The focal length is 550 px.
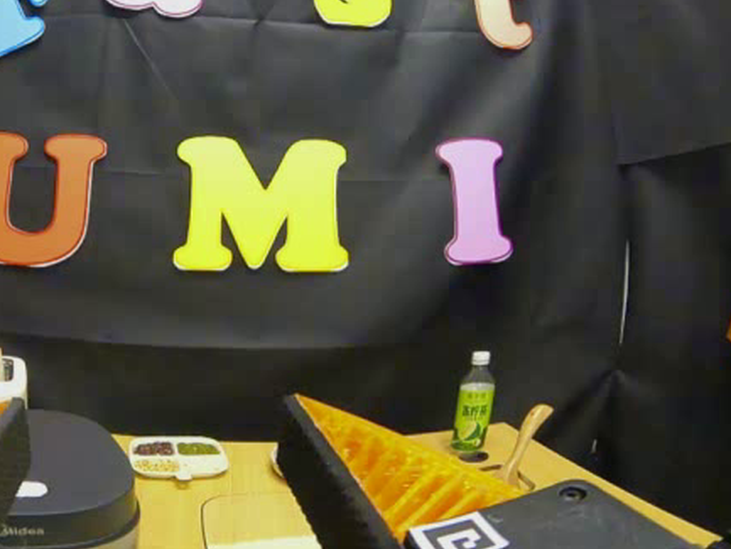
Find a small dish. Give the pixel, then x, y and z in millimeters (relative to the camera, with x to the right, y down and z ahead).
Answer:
[178,455], at (-270, 338, 787)

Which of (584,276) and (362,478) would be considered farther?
(584,276)

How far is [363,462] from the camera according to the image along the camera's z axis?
0.418 feet

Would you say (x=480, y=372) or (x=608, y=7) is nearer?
(x=480, y=372)

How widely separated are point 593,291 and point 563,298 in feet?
0.25

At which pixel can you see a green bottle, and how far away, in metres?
[475,404], 0.825 metres

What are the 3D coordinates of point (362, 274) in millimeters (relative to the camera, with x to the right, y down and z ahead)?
(-6, 0, 1048)

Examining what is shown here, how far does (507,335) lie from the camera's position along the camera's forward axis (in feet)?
3.66

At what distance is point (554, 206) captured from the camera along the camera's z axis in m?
1.13

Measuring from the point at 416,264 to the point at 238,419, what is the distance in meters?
0.48

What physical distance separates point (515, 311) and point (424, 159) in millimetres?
405

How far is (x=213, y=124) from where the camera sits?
934 mm

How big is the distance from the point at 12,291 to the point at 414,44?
3.218ft

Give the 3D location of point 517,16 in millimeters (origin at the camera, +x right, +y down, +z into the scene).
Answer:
(411, -645, 1121)

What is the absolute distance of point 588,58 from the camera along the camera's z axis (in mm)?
1148

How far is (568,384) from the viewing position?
1109 millimetres

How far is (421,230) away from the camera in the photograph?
1071 mm

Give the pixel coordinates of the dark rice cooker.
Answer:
[44, 514]

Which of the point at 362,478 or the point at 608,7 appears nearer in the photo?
the point at 362,478

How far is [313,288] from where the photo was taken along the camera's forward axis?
1020 mm
